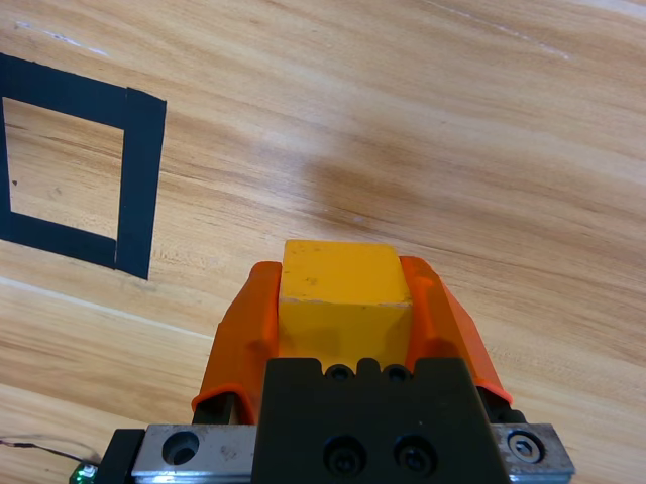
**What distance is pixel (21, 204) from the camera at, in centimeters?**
21.7 cm

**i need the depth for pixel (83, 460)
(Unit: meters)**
0.303 m

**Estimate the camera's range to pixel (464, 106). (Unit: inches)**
6.9 in

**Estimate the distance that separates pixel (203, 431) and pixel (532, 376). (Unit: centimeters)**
21.8 cm

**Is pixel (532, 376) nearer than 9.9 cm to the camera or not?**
no

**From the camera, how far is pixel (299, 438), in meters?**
0.067 m

